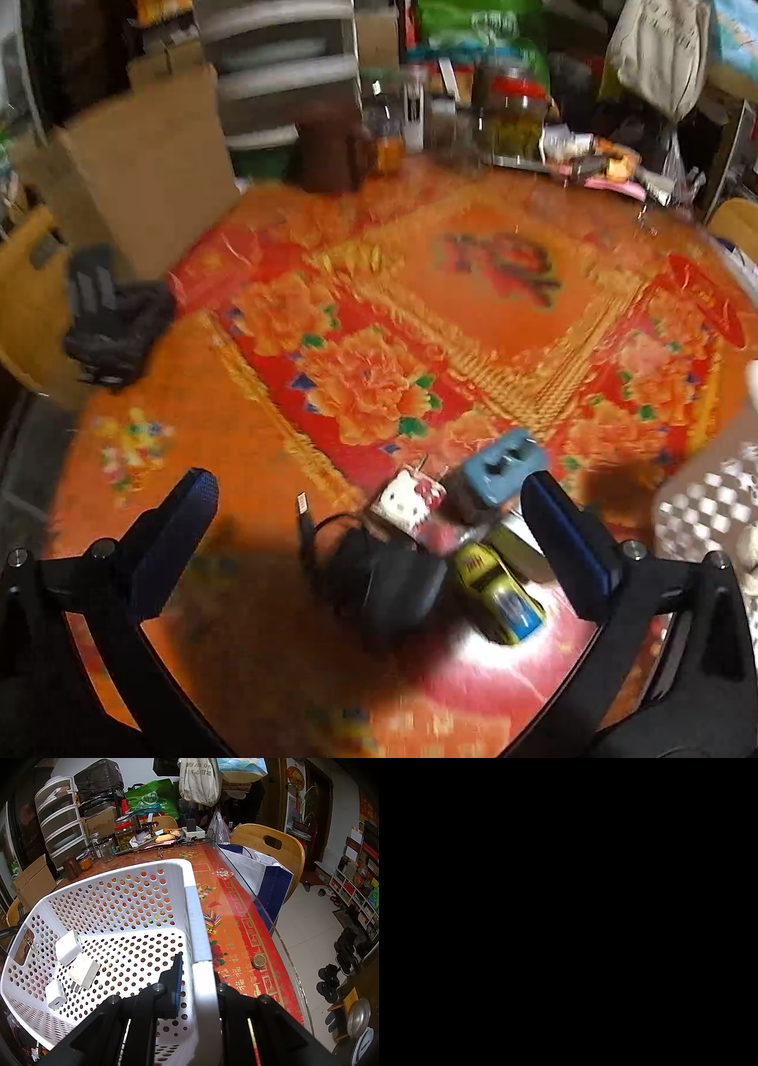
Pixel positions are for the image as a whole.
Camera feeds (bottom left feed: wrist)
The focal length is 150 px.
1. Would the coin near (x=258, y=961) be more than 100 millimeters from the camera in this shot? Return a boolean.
true
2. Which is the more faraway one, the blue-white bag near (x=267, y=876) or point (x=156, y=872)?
the blue-white bag near (x=267, y=876)
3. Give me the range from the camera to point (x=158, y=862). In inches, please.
6.8 inches
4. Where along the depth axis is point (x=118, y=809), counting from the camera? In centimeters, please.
78.3 centimeters
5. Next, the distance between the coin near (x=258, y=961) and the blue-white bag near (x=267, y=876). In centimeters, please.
37.9 centimeters
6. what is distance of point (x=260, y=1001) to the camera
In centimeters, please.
6.5 centimeters
